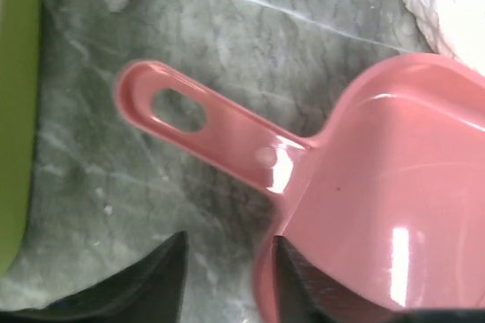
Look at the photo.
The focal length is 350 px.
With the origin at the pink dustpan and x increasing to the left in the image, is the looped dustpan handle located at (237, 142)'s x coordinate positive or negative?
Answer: Positive
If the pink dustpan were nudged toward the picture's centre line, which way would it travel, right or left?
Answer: Left
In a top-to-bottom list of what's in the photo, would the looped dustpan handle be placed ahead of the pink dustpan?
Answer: Yes
